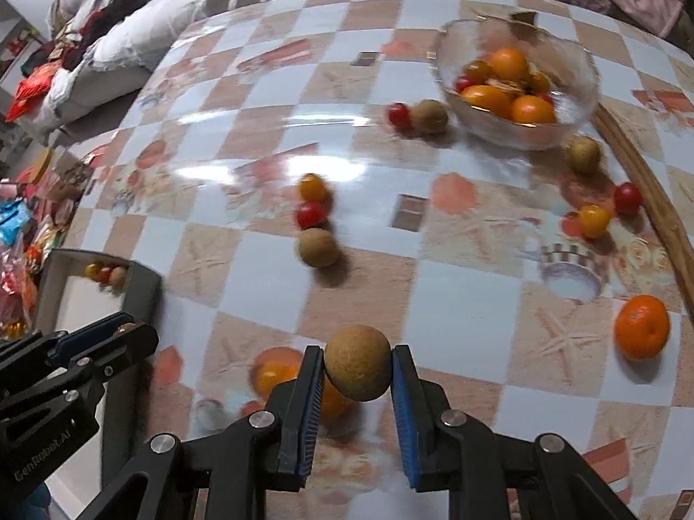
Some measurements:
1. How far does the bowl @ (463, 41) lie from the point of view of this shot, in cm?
Roughly 20.5 cm.
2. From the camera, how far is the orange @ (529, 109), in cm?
Roughly 17.7 cm.
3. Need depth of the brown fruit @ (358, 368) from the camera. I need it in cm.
Roughly 10.8 cm.
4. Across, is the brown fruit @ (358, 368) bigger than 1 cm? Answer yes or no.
Yes.
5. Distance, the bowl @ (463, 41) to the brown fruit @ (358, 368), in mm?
Roughly 251 mm.
